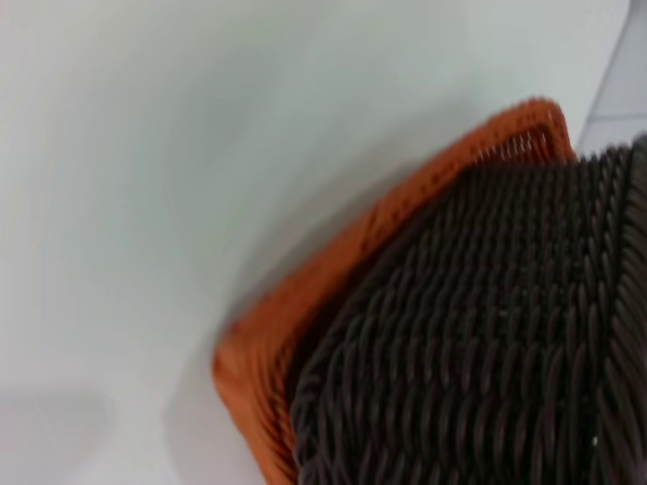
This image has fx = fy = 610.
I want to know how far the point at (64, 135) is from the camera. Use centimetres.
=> 26.8
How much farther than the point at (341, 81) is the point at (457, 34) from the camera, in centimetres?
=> 8.1
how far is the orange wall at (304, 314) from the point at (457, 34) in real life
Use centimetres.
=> 28.0
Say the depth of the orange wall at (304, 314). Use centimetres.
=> 28.6
